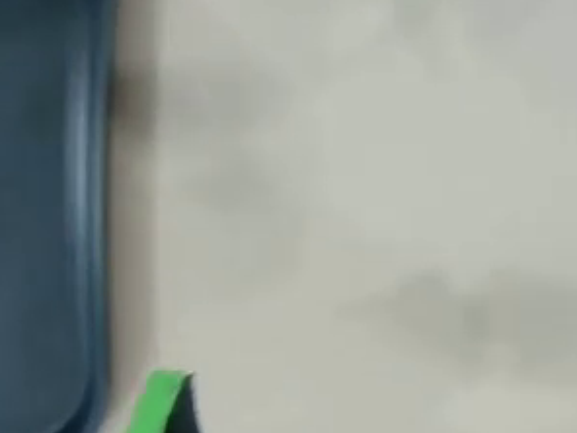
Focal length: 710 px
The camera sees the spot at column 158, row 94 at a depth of 9.4 inches.
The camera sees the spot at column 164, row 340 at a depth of 9.9 inches.
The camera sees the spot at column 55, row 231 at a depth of 9.9 inches.
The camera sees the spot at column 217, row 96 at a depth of 9.3 inches.
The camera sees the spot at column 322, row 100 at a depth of 9.0 inches.
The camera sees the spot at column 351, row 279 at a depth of 9.2 inches.
